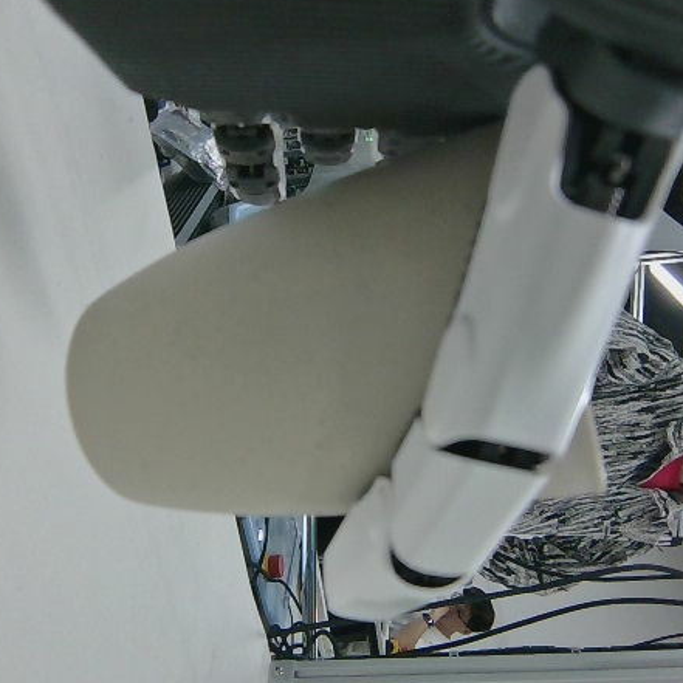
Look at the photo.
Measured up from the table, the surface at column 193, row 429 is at 13.0 centimetres.
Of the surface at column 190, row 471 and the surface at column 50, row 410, the surface at column 190, row 471 is higher.
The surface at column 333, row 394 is 15.6 centimetres above the table.
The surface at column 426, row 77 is 17.4 centimetres above the table.
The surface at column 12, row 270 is 0.0 centimetres above the table.
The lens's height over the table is 17.0 centimetres.
